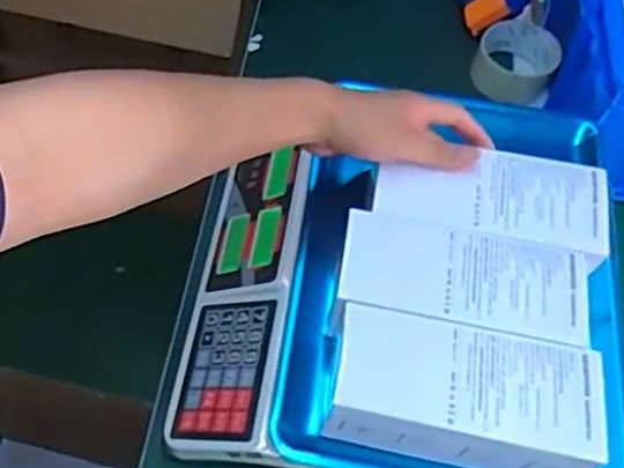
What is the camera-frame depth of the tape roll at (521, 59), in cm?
80.2
